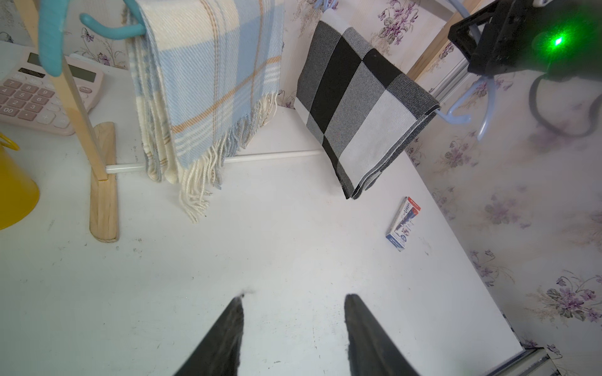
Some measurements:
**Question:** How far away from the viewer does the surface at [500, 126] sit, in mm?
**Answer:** ~649 mm

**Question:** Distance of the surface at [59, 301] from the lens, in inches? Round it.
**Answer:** ~10 in

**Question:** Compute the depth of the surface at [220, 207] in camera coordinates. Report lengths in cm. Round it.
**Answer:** ~39 cm

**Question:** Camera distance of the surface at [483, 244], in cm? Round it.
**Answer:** ~67 cm

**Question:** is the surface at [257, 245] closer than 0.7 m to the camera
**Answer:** yep

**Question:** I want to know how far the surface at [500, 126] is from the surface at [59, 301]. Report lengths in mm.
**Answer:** ~1041 mm

